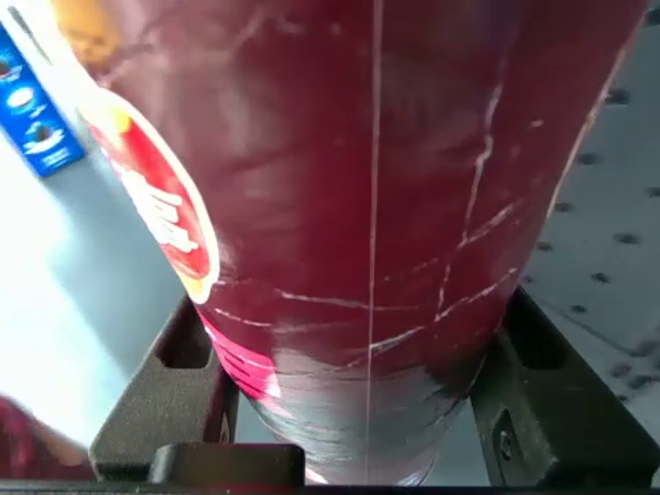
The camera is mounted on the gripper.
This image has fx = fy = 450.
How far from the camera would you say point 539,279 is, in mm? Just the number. 205
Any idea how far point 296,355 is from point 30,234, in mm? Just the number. 398
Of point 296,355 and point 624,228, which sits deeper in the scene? point 624,228
